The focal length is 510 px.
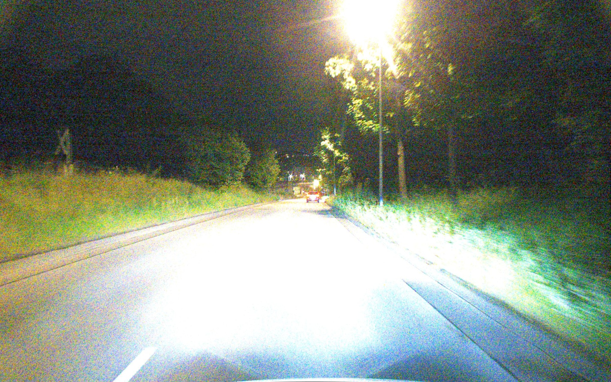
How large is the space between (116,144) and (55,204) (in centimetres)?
5213

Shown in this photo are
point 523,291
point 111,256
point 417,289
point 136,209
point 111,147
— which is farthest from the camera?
point 111,147

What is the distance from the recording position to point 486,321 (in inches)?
240

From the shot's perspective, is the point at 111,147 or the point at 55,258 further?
the point at 111,147

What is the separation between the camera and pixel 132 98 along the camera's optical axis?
54.5m

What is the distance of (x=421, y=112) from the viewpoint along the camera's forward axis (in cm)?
1637

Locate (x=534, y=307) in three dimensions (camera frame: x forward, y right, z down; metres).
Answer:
(5.64, 2.46, 1.25)

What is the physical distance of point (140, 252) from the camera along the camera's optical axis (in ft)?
40.5

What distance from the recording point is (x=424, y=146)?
1556 inches

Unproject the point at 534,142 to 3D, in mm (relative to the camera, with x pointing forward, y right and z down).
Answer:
(21180, 9224, -1770)

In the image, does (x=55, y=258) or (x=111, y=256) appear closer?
(x=55, y=258)

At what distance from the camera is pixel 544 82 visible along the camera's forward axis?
64.0ft

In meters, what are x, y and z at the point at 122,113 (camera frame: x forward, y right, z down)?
(54.52, -19.93, -7.50)

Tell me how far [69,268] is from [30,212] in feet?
14.2

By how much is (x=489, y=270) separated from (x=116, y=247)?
31.9 feet

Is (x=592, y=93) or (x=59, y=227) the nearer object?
(x=59, y=227)

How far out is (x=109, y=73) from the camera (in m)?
53.8

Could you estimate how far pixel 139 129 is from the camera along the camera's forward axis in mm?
56045

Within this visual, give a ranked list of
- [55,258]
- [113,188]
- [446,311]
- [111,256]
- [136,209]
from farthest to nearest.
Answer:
[113,188]
[136,209]
[111,256]
[55,258]
[446,311]

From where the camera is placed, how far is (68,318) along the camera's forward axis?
6074 millimetres

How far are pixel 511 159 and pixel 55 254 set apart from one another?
945 inches

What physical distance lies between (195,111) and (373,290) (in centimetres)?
3771

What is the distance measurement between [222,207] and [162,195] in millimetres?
7997
